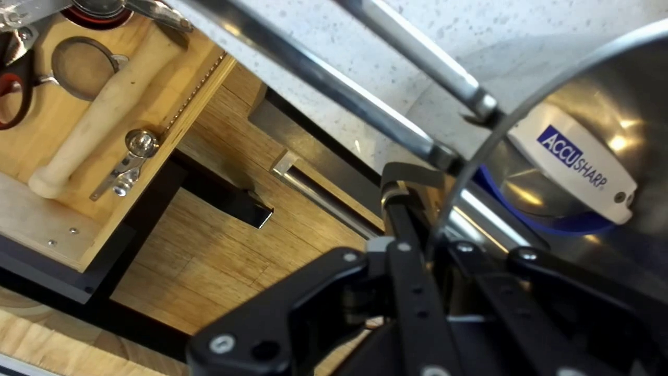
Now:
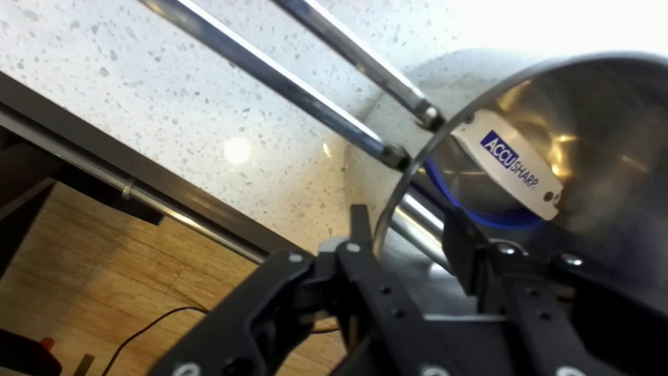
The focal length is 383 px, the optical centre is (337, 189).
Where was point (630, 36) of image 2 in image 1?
out of view
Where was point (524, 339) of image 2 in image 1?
on the gripper
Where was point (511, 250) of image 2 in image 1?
on the gripper
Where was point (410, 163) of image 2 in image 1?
moved
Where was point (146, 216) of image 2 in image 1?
[249, 219]
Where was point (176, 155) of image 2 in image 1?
hidden
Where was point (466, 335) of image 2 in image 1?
on the gripper
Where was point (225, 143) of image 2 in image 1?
hidden
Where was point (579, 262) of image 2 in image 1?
on the gripper
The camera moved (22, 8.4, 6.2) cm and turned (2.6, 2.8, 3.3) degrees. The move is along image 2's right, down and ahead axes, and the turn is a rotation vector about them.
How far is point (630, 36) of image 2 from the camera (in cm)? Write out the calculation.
Match in image 1: out of view, so can't triangulate
Depth ≈ 24.8 cm
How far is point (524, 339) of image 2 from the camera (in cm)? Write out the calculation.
Match in image 1: it moves with the camera, so can't triangulate
Depth ≈ 8.0 cm
